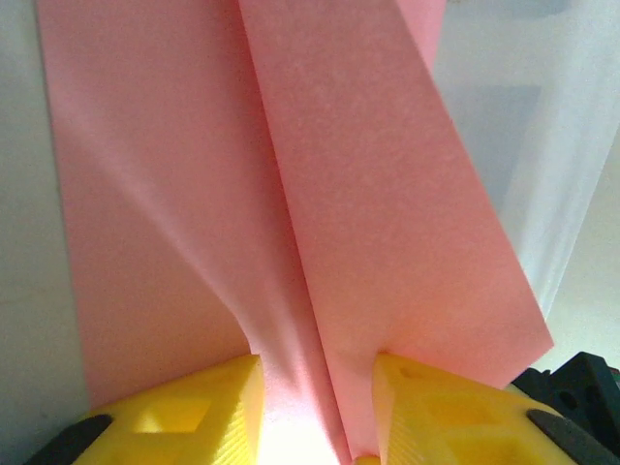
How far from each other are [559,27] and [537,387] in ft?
0.558

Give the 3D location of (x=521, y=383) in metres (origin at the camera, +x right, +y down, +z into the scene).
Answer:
(0.082, 0.059, 0.146)

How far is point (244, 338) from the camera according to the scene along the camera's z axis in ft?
0.285

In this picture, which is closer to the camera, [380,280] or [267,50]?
[267,50]

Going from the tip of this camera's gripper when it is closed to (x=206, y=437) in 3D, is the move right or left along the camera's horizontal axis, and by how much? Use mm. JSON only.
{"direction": "left", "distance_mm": 17}

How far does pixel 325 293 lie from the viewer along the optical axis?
0.296ft

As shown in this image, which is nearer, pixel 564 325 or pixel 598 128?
pixel 598 128

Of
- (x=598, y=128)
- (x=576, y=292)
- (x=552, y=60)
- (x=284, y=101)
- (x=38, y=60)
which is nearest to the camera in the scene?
(x=38, y=60)

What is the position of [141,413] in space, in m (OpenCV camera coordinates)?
(-0.029, 0.031, 0.065)

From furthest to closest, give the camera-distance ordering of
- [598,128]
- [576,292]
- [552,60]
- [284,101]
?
[576,292]
[598,128]
[552,60]
[284,101]

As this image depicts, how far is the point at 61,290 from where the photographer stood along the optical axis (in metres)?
0.055

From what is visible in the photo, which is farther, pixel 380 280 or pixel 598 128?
pixel 598 128

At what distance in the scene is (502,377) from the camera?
107 mm

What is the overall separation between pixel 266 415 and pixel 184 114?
79 millimetres

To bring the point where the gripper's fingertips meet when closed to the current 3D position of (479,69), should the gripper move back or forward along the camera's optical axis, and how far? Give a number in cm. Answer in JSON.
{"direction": "forward", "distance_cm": 4.1}

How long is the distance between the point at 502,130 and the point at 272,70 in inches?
5.57

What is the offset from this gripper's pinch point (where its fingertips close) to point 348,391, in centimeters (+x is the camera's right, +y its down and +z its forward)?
(0.9, 1.2, 1.7)

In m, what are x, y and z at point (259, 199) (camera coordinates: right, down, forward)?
(-0.010, -0.007, 0.077)

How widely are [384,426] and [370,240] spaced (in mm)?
40

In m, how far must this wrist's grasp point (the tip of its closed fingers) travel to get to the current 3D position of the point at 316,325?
0.015

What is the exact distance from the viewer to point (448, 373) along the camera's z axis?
0.255 ft

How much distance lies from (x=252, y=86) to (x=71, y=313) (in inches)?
1.87

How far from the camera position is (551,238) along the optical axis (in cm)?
37.2

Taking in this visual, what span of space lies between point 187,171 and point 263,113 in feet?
0.062

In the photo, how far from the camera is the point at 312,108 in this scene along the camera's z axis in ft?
0.233

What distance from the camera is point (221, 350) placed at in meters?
0.083

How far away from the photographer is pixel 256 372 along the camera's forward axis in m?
0.086
